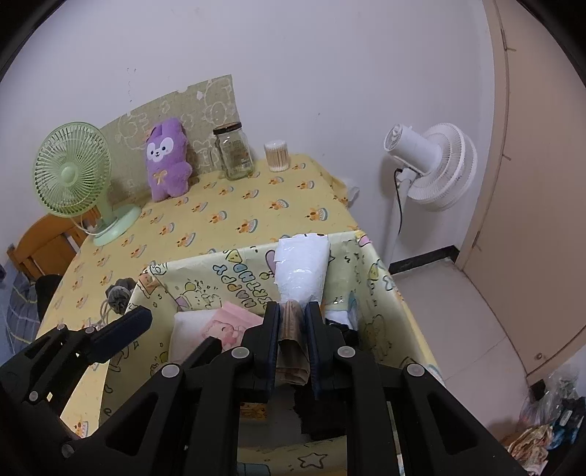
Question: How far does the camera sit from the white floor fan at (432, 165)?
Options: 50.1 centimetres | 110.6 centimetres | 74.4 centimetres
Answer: 50.1 centimetres

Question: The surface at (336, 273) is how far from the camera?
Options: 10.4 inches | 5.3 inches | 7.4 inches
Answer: 7.4 inches

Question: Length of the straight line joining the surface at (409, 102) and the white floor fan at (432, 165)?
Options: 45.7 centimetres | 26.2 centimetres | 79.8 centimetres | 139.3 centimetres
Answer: 26.2 centimetres

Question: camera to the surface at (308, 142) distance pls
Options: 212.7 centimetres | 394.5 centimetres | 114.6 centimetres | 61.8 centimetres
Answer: 61.8 centimetres

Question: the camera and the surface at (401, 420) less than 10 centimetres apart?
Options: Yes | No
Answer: Yes

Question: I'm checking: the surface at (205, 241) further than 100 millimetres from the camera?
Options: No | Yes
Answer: Yes

